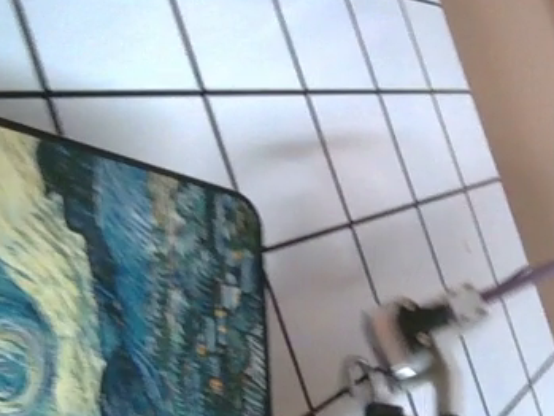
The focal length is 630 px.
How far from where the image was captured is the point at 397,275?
472mm

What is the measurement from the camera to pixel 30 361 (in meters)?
0.176

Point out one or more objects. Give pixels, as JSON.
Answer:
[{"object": "small silvery ring", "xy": [364, 377]}]

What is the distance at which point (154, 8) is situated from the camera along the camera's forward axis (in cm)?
37.5

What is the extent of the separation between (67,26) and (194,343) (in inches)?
7.58

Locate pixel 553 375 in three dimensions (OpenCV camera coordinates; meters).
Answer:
(0.290, 0.175, 0.624)

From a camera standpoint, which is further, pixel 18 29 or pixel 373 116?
pixel 373 116

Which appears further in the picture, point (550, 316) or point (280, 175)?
point (550, 316)

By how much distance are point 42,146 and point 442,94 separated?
0.498 m

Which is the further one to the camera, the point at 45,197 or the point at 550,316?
the point at 550,316

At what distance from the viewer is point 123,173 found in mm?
217

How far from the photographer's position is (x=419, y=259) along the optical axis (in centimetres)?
50.1

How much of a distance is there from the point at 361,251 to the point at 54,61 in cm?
23.5

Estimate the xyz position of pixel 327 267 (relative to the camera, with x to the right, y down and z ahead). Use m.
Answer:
(0.034, 0.040, 0.415)

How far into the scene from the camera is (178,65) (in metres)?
0.375

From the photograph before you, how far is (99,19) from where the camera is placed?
0.344m

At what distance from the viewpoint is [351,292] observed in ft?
1.395

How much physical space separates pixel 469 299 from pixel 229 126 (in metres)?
0.175
